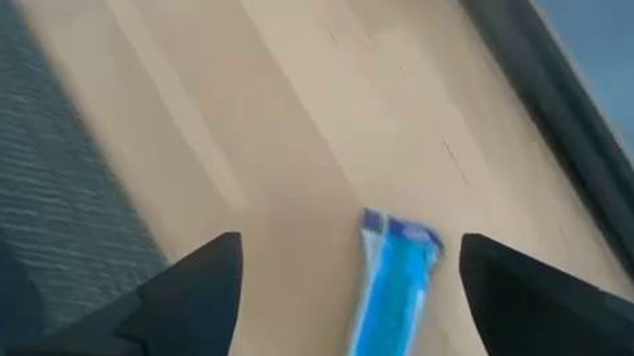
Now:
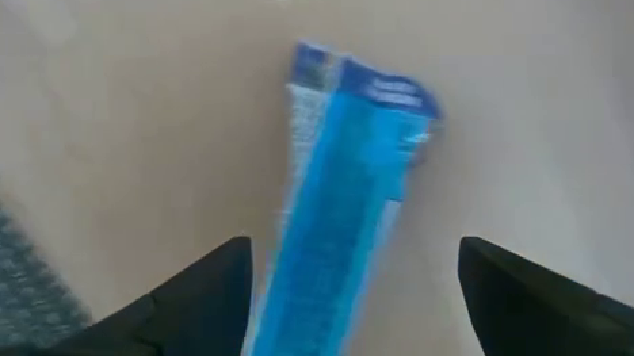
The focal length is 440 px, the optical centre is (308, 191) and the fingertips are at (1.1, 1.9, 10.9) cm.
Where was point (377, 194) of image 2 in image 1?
[413, 285]
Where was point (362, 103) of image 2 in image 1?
[401, 240]
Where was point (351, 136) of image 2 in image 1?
[396, 259]
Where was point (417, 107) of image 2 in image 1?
[430, 241]
